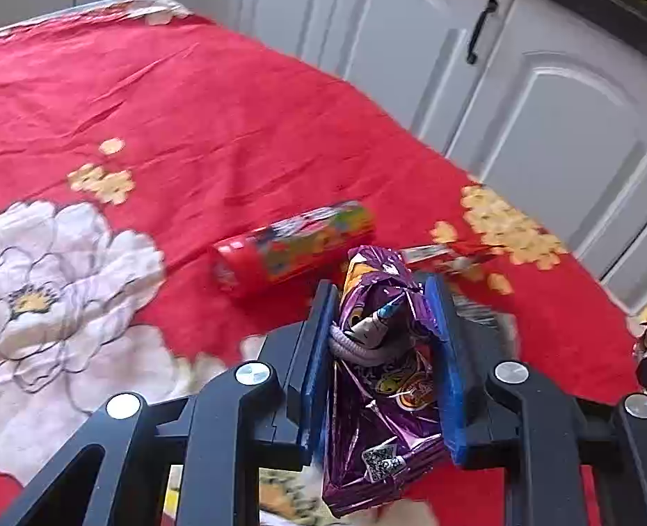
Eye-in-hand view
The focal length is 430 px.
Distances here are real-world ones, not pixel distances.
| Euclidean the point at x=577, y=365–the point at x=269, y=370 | 9 inches. |
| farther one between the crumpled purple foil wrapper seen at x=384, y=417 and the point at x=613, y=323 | The point at x=613, y=323. |
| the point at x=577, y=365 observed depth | 9 inches. |
